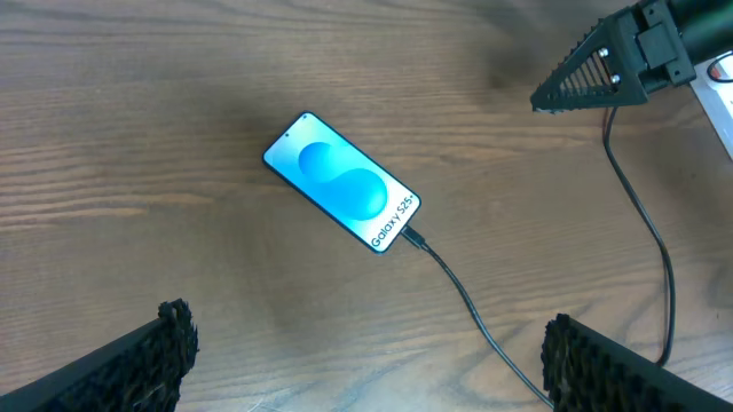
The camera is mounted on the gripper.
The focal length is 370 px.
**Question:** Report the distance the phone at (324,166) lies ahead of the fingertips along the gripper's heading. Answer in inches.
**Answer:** 11 in

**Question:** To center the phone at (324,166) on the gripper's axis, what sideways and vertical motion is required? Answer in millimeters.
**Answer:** left: 46 mm, down: 58 mm

